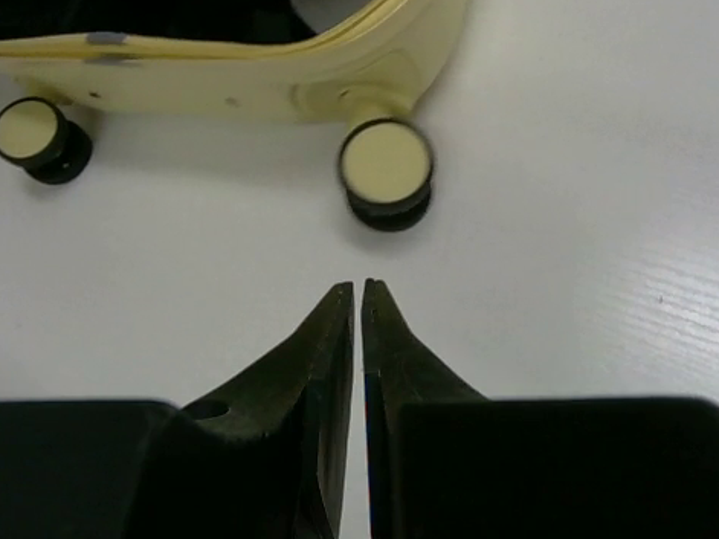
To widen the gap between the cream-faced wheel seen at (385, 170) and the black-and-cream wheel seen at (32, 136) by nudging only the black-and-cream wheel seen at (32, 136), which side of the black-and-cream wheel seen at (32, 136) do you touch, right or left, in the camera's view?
right
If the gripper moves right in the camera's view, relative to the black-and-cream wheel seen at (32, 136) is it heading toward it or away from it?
away from it
